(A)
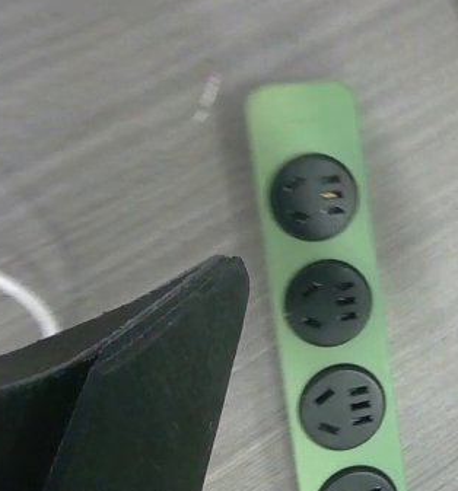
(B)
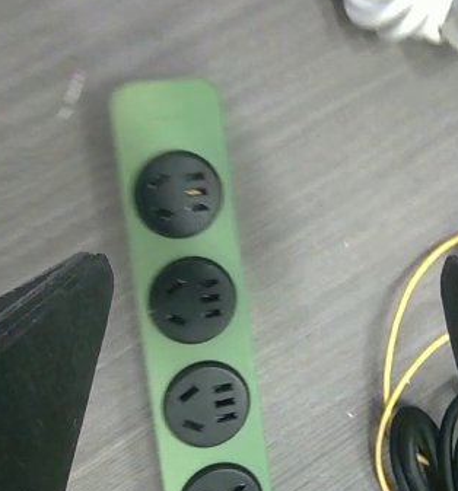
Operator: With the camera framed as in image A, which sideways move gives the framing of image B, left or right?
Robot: right
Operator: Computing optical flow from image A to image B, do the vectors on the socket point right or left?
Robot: left
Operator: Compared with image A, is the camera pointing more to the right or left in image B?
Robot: right
